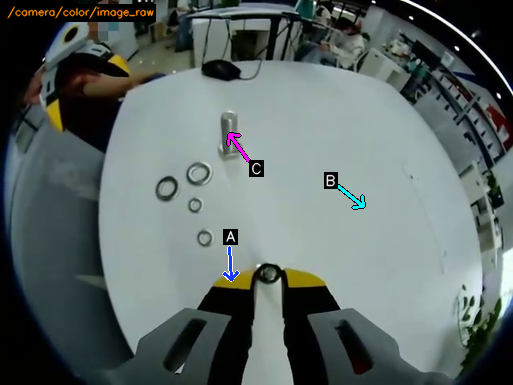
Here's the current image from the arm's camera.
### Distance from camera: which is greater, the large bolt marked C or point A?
The more distant is the large bolt marked C.

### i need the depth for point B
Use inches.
It's roughly 9 inches from the lens.

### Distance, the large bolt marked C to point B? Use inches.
Close to 8 inches.

